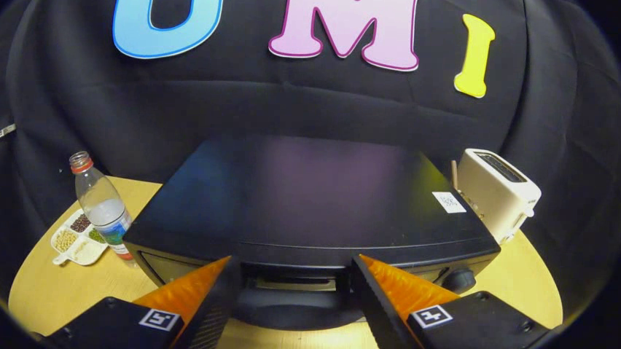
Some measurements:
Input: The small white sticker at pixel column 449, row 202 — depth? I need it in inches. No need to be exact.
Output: 8 inches
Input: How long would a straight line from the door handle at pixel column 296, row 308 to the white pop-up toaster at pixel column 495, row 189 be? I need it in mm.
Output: 404 millimetres
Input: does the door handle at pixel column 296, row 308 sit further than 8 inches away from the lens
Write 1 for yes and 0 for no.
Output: 0
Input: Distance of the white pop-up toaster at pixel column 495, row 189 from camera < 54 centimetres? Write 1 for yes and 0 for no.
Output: 1
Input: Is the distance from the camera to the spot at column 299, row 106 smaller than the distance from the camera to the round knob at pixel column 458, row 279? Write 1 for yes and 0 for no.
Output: 0
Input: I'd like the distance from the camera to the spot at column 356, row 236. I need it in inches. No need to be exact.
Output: 7 inches
